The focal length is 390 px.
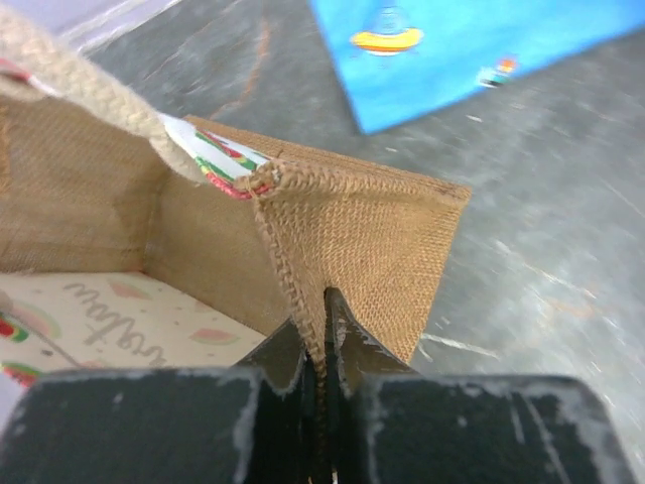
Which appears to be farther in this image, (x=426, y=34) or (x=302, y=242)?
(x=426, y=34)

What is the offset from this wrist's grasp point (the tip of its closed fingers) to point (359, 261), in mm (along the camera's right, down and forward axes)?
(14, -11, 3)

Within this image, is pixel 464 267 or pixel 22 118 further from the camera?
pixel 464 267

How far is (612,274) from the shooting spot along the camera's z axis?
0.309 meters

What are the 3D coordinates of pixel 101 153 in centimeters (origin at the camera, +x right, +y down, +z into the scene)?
(-14.1, -5.4, 24.2)

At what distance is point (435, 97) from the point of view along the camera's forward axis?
323 mm

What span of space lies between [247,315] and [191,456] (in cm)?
26.6

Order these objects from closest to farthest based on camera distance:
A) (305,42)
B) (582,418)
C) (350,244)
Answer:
1. (582,418)
2. (350,244)
3. (305,42)

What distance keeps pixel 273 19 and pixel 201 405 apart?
0.387 metres

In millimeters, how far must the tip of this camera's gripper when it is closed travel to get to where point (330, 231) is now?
31

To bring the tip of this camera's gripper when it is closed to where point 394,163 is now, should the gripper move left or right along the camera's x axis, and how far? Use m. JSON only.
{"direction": "right", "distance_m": 0.058}

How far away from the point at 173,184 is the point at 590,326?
1.135 ft

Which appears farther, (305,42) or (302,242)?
(305,42)

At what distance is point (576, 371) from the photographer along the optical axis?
0.313 meters

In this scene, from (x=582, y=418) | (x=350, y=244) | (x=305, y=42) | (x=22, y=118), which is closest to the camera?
(x=582, y=418)

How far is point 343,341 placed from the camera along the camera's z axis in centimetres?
9.2

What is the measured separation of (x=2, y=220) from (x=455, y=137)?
12.44 inches

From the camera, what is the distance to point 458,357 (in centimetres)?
32.7

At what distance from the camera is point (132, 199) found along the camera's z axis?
280 mm

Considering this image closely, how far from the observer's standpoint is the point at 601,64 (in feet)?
1.021

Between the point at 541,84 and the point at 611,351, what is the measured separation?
0.728ft

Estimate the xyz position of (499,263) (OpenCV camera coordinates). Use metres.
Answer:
(0.140, 0.018, 0.322)

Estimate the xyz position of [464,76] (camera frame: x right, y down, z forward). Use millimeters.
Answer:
(110, -134, 318)

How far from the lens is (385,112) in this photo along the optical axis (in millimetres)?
328

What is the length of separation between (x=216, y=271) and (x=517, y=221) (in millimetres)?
244

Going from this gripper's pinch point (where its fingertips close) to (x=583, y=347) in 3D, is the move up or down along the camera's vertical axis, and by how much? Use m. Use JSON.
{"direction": "down", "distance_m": 0.066}

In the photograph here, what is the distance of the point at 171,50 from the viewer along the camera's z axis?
36.7cm
